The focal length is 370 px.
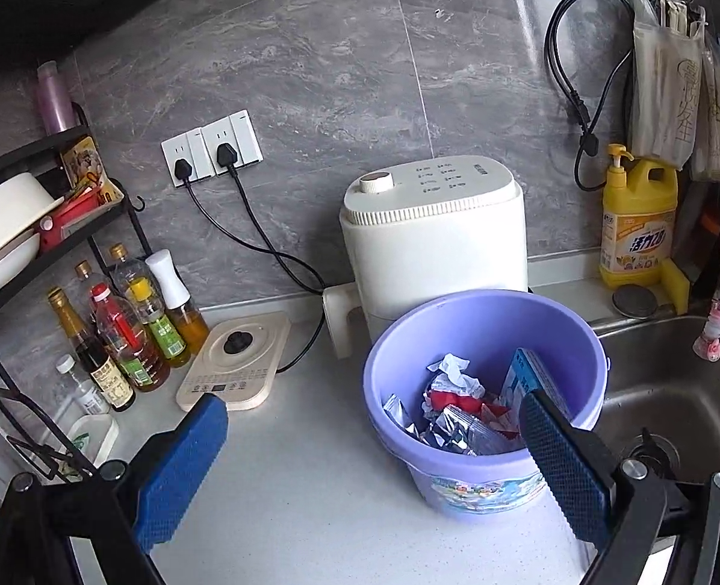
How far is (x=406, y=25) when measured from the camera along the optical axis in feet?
1.381

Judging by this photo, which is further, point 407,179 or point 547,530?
point 407,179

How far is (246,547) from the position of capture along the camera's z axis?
0.327m

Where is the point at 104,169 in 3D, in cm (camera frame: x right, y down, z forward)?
(-47.6, -22.4, 53.9)

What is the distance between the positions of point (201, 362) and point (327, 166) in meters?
0.394

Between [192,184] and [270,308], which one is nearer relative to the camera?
[192,184]

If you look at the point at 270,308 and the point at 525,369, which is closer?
the point at 525,369

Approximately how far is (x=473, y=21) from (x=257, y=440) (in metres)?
0.662

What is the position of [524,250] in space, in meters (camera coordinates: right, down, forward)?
(0.177, -0.045, 0.371)

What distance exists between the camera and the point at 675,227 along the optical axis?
460mm

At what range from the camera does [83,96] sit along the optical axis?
49.1 cm

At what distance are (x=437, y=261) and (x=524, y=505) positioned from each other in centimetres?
24.6

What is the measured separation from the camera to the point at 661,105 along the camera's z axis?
0.352m

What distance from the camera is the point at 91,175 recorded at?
0.541 metres

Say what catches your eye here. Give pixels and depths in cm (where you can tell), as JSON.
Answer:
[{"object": "white counter", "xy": [312, 525], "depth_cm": 34.3}, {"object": "sink", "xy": [691, 399]}, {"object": "blue carton", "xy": [531, 378], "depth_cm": 30.0}]

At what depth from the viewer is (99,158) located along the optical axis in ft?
1.731

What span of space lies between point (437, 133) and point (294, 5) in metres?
0.295

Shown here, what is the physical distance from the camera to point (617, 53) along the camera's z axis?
379 millimetres
